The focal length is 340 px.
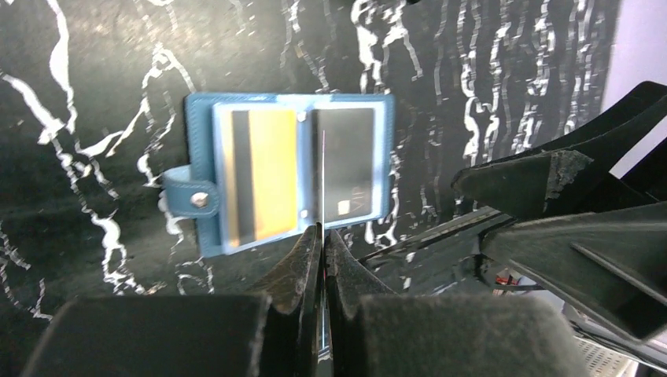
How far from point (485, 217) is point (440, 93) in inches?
7.29

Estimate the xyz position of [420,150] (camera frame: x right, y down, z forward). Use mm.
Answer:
(89, -40, 326)

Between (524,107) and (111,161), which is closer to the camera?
(111,161)

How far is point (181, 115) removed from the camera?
0.652 ft

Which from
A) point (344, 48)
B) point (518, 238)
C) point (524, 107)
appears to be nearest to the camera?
point (518, 238)

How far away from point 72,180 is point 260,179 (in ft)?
0.331

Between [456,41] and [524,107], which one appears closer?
[456,41]

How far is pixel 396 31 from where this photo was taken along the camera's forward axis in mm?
278

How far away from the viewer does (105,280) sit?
194mm

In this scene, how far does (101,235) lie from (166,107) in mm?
80

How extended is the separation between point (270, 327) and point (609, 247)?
0.166 m

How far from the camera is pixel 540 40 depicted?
1.350 ft

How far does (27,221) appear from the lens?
0.552ft

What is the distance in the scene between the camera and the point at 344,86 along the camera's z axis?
0.260m

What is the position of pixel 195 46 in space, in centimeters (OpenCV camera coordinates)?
(-7.6, -8.4, 19.5)

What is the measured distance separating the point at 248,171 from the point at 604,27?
0.601 m

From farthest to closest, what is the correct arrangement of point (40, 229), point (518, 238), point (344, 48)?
point (344, 48) > point (40, 229) > point (518, 238)

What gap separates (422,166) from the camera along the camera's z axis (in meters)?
0.333

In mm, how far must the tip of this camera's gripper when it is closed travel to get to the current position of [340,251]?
41

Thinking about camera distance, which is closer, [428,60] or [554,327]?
[554,327]

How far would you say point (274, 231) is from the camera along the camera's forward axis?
23.8 centimetres

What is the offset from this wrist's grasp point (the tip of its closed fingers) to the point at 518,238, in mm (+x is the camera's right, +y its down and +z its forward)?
(87, 3, 1)

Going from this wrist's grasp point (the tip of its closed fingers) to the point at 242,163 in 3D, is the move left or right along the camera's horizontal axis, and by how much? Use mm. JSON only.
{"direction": "left", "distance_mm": 50}

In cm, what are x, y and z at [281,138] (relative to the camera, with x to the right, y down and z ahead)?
(-3.0, -3.5, 22.6)

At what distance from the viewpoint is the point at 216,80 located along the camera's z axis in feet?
0.675

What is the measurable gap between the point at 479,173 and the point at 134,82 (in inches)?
7.95

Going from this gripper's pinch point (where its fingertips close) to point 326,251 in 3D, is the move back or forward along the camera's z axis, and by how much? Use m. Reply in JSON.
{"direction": "back", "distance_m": 0.038}
